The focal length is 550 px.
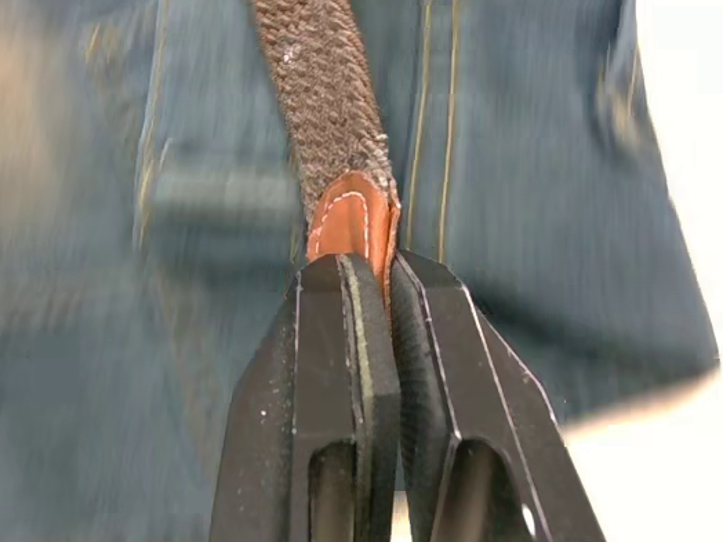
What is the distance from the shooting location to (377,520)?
0.070 meters

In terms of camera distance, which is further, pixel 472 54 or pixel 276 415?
pixel 472 54

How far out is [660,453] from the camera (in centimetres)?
14.0

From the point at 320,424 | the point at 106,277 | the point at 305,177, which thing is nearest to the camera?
the point at 320,424

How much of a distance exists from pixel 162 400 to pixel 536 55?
145mm

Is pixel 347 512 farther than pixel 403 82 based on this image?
No

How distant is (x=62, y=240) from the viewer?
0.536 feet

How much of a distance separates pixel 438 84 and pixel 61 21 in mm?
132

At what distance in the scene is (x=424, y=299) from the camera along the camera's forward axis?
0.074 metres

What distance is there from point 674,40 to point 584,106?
44mm

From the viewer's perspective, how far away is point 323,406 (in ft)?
0.196

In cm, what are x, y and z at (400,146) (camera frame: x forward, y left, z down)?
(13.8, -1.0, -3.2)

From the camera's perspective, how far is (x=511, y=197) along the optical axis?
0.136 metres

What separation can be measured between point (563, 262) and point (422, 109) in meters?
0.052

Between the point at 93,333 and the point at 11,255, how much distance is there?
35 millimetres

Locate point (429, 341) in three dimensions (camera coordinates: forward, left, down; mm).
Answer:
(68, -8, 9)

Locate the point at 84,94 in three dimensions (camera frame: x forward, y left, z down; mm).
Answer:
(169, 89, -57)

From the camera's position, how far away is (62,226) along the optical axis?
0.164 m

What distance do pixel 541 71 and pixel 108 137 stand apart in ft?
0.420

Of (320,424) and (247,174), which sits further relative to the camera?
(247,174)

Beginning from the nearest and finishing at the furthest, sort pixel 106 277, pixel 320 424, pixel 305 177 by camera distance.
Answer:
pixel 320 424 → pixel 305 177 → pixel 106 277

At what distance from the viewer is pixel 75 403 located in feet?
0.554

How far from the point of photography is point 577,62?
0.144 metres
